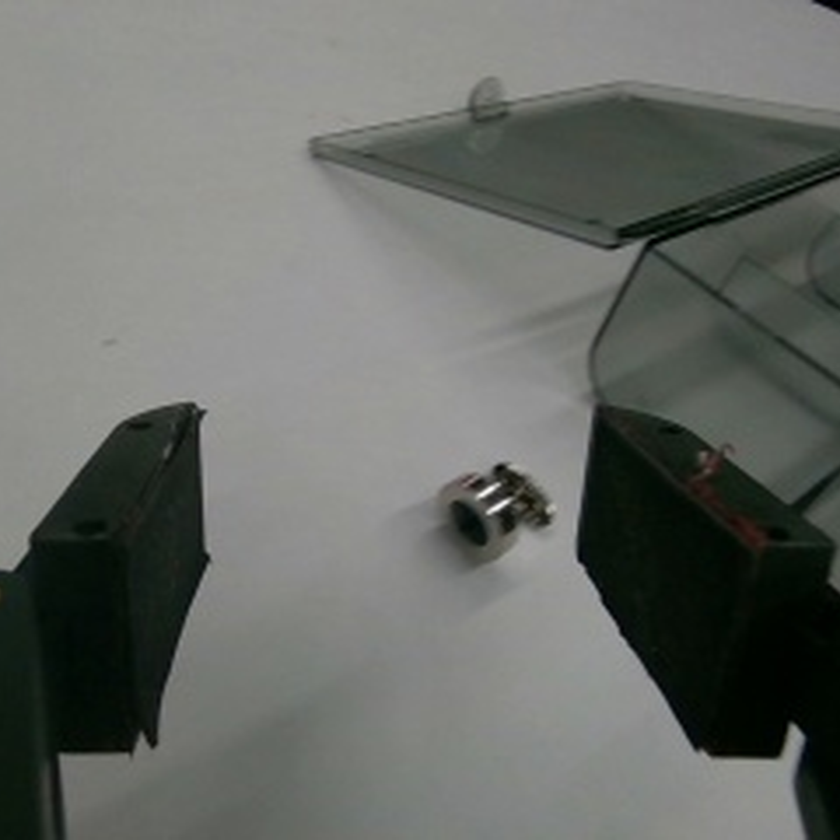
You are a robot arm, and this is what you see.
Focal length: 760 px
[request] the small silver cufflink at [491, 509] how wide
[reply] About 0.8 inches across.
